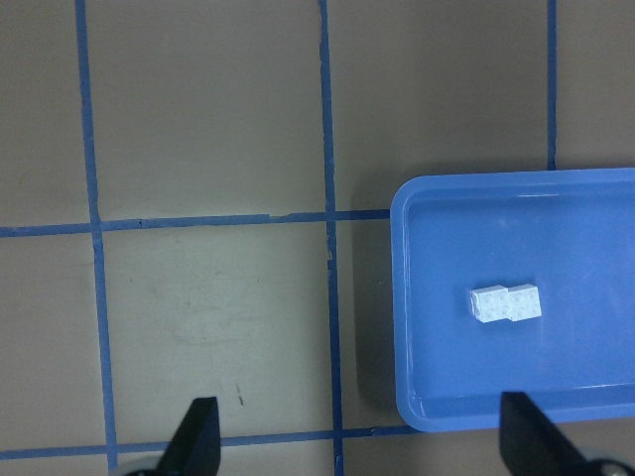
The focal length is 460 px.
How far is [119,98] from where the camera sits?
18.08 inches

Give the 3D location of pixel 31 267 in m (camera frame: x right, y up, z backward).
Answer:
(-0.293, -0.028, -0.466)

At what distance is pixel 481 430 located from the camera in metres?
0.506

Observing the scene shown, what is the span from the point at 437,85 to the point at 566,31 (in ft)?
0.490

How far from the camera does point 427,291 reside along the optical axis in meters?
0.490

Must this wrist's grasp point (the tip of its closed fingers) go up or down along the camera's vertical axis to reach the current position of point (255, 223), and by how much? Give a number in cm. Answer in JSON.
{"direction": "up", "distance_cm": 7.4}

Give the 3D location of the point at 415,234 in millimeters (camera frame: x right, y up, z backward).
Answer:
(100, 6, -485)

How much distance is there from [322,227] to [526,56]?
0.279 metres

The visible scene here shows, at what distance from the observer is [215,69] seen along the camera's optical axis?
0.463 meters

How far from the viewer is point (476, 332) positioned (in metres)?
0.497

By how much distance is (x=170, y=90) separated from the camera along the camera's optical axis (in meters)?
0.462

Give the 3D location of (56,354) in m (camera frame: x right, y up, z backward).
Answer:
(-0.272, -0.118, -0.474)

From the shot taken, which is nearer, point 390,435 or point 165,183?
point 165,183

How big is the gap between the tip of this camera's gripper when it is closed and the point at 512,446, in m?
0.051

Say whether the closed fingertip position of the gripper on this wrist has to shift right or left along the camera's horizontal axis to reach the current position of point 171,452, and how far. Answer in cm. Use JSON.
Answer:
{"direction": "left", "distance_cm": 4.9}

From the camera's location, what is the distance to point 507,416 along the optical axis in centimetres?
13.9

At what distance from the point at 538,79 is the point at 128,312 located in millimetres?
492

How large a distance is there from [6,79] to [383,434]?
53.1 centimetres

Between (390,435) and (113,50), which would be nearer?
(113,50)

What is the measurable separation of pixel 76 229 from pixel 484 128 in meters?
0.433

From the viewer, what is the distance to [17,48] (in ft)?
1.477

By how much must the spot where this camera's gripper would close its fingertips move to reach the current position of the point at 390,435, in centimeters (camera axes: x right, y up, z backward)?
(6.4, -15.6, -34.0)

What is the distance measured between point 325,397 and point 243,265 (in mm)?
167

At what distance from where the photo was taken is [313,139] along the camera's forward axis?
0.474 metres
